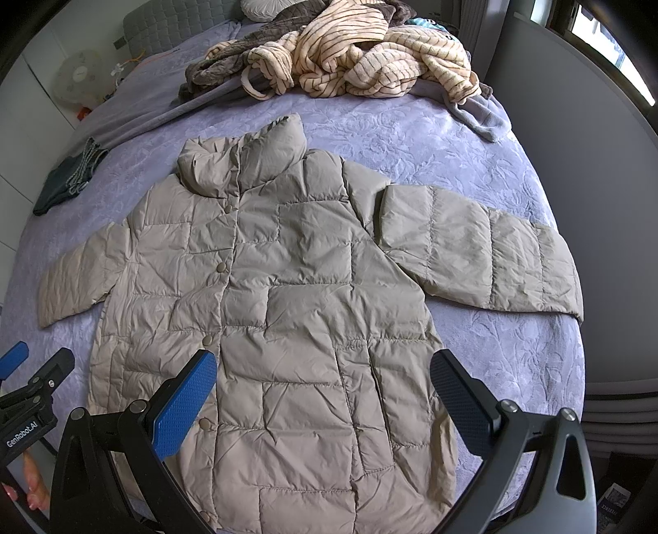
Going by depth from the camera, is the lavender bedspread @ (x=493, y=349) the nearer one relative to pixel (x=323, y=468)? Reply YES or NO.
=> NO.
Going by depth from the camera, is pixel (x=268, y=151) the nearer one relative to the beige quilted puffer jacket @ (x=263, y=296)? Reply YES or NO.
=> NO.
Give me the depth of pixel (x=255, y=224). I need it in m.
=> Somewhere near 0.34 meters.
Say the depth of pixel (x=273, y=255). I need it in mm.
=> The camera is 314 millimeters from pixel (x=273, y=255).
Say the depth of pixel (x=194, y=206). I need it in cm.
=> Somewhere near 36 centimeters.
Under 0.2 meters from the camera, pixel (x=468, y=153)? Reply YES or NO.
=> NO.
